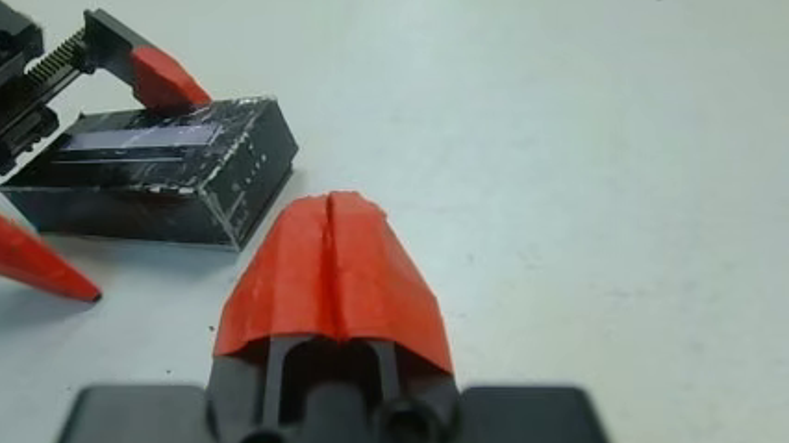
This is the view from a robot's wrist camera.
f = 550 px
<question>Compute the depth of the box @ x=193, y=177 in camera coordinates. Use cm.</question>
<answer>18.4 cm</answer>
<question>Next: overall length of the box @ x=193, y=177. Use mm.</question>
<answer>114 mm</answer>
